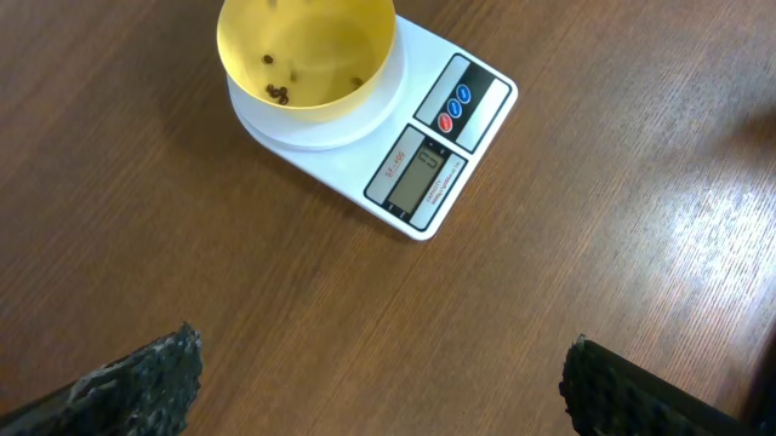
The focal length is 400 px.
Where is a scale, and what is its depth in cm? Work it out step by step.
Position in the image: (394, 155)
Edges: (318, 179), (413, 24)
Apparent size = sqrt((413 - 318)^2 + (179 - 24)^2) = 182 px
Real size: about 15.2 cm
Distance = focal length * real size / apparent size = 400 * 15.2 / 182 = 33.4 cm
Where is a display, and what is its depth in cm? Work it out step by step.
Position in the image: (427, 162)
Edges: (398, 207), (434, 152)
Apparent size = sqrt((434 - 398)^2 + (207 - 152)^2) = 66 px
Real size: about 5.1 cm
Distance = focal length * real size / apparent size = 400 * 5.1 / 66 = 30.9 cm
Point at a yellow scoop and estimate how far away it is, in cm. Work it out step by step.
Position in the image: (303, 46)
Edges: (222, 60), (384, 60)
Apparent size = 384 - 222 = 162 px
Real size: about 11.1 cm
Distance = focal length * real size / apparent size = 400 * 11.1 / 162 = 27.4 cm
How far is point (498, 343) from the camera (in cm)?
29.3
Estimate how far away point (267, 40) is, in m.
0.301
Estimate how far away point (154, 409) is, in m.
0.078
